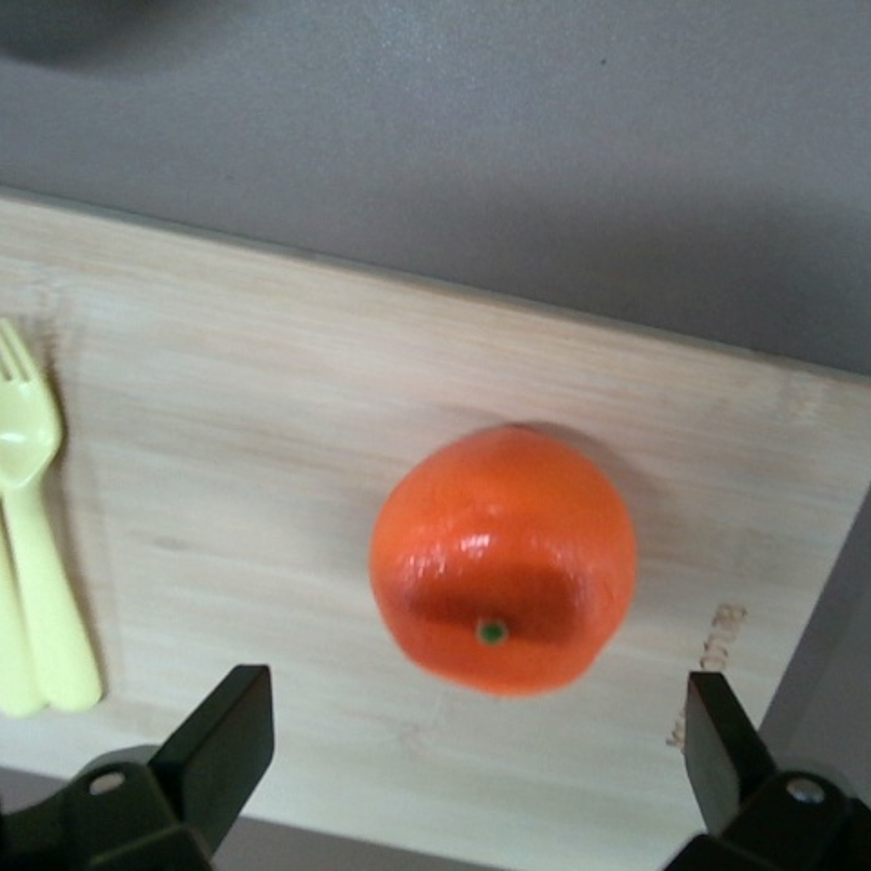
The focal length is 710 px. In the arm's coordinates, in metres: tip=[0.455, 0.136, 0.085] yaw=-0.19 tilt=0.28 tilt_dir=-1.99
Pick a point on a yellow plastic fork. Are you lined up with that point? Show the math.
Yellow plastic fork: pixel (20, 510)
Where the gripper would land: (491, 646)
Gap right in the picture ~ -0.164 m
Gap up in the picture ~ 0.015 m
Picture right, in the arm's axes = (cos(yaw), sin(yaw)) = (cos(-0.19), sin(-0.19)) = (0.982, -0.189)
Picture up, in the arm's axes = (-sin(yaw), cos(yaw)) = (0.189, 0.982)
Move = gap right * picture right + gap up * picture up = -0.164 * (0.982, -0.189) + 0.015 * (0.189, 0.982) = (-0.158, 0.046) m
New position = tip + move = (0.455, 0.136) + (-0.158, 0.046) = (0.297, 0.182) m
Length of the move = sqrt((-0.158)**2 + 0.046**2) = 0.165 m
Lined up (within 0.02 m)? 0.165 >= 0.02, so no
